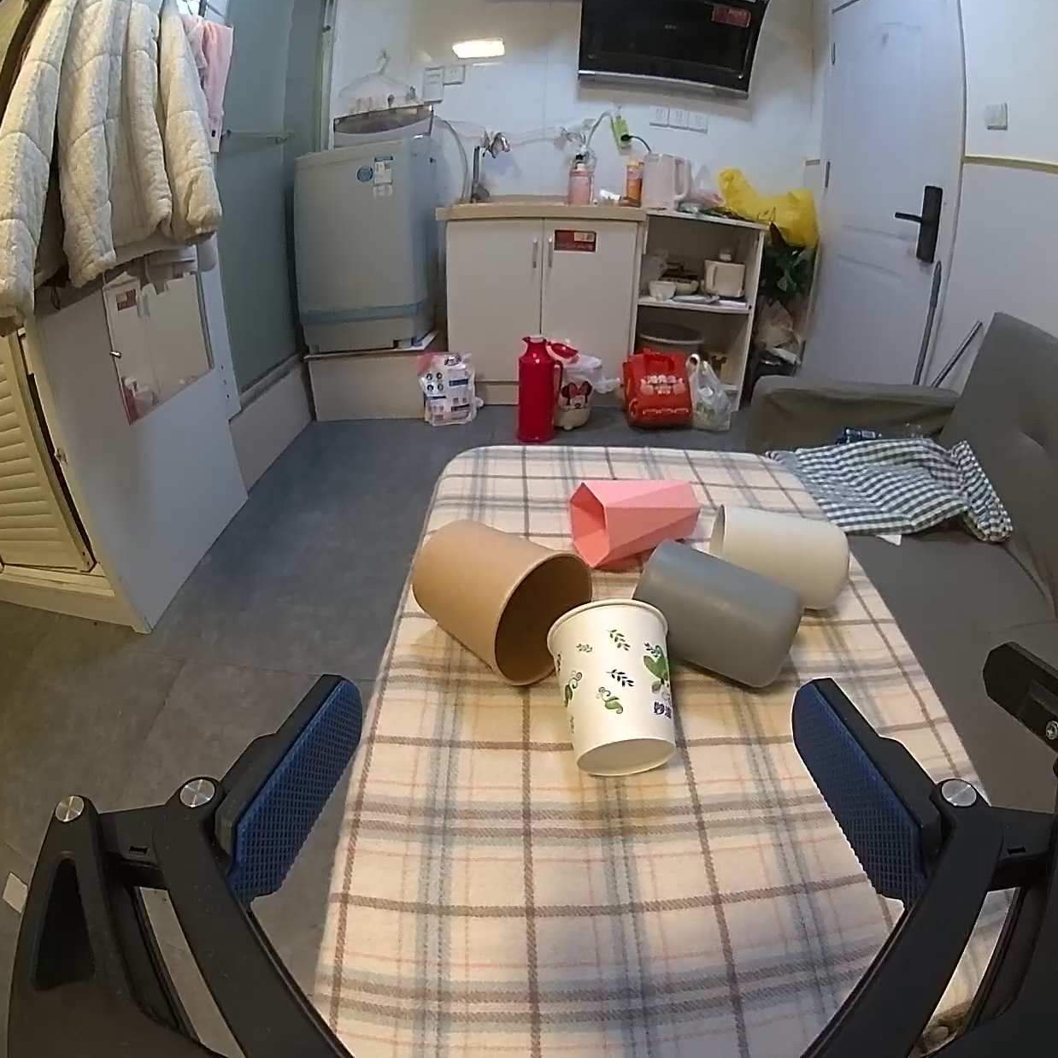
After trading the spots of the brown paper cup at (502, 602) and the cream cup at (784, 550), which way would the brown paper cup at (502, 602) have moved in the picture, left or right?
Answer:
Right
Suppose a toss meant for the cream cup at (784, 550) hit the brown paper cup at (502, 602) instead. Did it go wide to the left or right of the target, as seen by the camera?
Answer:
Left
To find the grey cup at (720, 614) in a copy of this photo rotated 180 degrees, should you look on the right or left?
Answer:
Left
